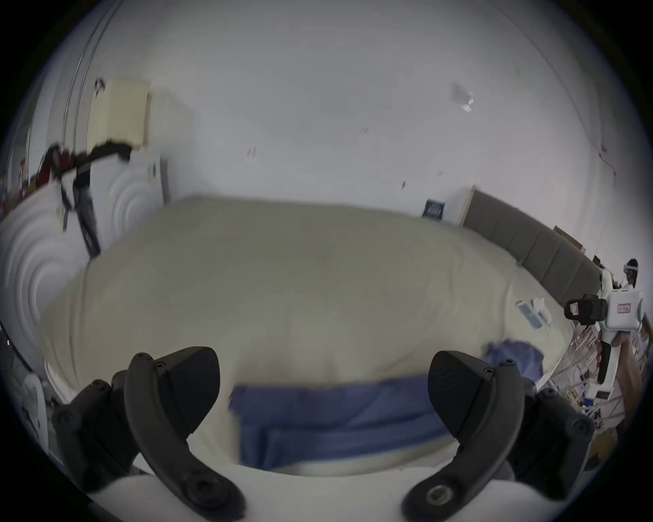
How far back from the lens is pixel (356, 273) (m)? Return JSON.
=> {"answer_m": 0.510}
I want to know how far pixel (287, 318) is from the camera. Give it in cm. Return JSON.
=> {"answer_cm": 34.9}
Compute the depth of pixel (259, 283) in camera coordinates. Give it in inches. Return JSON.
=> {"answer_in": 16.6}
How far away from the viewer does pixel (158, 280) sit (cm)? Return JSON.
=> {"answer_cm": 35.5}
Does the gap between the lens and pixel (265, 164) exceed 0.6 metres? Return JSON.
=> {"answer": true}
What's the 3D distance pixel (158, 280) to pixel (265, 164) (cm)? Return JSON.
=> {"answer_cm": 87.7}
